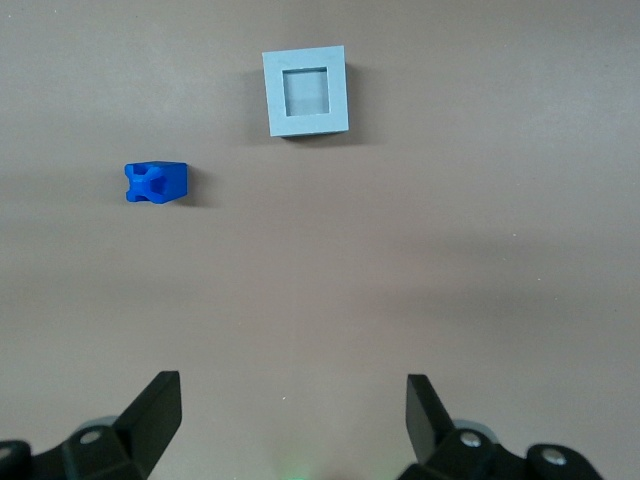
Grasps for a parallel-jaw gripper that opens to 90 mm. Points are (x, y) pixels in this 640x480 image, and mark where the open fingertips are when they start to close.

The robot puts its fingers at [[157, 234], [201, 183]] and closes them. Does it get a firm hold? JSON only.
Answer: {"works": false, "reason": "misses"}

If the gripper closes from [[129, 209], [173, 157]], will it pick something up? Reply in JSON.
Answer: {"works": true}

